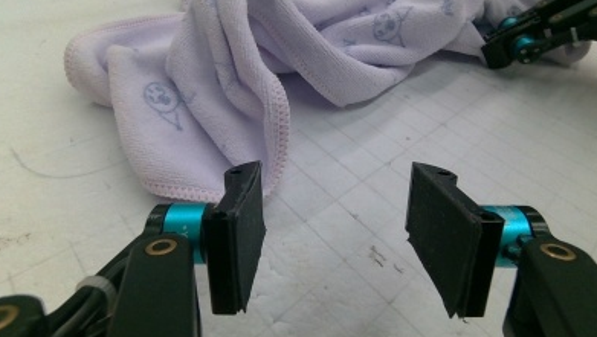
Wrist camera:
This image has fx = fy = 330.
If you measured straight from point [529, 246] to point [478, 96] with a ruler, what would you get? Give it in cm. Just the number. 20.2
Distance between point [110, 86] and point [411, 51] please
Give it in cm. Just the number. 17.9
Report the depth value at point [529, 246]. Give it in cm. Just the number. 6.6
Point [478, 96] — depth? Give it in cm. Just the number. 23.7
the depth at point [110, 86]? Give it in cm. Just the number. 15.6
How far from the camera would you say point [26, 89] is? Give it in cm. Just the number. 19.0
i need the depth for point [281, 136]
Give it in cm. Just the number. 14.4
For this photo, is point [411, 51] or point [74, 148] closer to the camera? point [74, 148]
